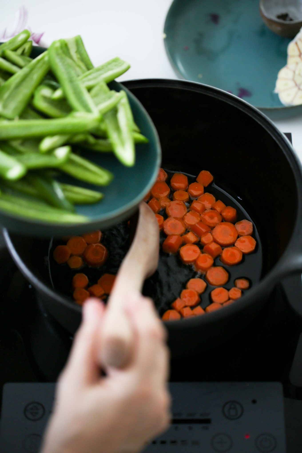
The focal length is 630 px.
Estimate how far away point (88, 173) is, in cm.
50.0
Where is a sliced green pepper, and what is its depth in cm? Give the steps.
Position in the image: (99, 74)
Edges: (52, 96), (128, 63)
Apparent size = √((128 - 52)² + (96 - 63)²) = 83 px
Actual size ≈ 7.0 cm
Depth = focal length × actual size / apparent size = 630 × 7.0 / 83 = 53.1 cm
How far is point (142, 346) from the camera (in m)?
0.381
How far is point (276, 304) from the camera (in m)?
0.609
